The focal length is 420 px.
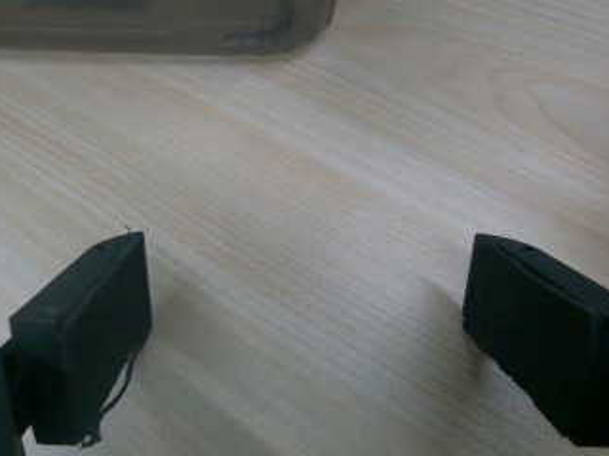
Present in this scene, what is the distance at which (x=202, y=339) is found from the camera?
0.099 m

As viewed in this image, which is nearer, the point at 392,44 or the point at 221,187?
the point at 221,187

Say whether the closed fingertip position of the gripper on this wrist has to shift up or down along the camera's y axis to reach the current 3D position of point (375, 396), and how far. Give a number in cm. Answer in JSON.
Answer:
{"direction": "down", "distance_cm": 3.2}

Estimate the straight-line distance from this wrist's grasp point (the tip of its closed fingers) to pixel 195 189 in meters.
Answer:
0.037

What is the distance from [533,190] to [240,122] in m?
0.092

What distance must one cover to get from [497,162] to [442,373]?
0.069 m

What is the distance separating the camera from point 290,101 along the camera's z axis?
0.457 ft

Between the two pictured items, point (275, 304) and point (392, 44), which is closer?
point (275, 304)

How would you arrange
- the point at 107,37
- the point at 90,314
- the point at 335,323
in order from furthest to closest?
1. the point at 107,37
2. the point at 335,323
3. the point at 90,314

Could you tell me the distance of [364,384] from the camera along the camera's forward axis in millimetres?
97

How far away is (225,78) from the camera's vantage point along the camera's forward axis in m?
0.143

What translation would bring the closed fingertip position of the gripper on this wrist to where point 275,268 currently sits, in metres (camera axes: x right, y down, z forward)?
(-0.008, 0.004, -0.003)

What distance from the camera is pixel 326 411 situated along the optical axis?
93 millimetres

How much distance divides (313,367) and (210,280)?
0.034 m

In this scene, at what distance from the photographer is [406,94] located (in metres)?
0.144

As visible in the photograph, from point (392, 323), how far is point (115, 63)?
12.9cm

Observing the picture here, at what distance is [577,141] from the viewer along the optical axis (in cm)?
13.9

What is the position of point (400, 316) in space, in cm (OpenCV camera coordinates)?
(2.4, 2.2, 10.6)

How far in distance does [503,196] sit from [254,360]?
0.086m

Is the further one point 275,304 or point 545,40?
point 545,40

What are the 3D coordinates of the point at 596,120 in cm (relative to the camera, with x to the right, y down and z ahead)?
(9.6, -3.5, 14.3)

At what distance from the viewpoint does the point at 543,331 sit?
0.072 metres

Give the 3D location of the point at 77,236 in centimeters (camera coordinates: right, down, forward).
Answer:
(-6.3, 0.2, 11.0)

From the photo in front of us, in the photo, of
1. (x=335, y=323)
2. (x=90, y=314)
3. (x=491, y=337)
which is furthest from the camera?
(x=335, y=323)

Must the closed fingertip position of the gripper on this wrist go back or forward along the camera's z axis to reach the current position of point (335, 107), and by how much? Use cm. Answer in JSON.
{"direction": "forward", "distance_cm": 2.7}

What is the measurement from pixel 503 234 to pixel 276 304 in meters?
0.066

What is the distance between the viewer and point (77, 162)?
0.122m
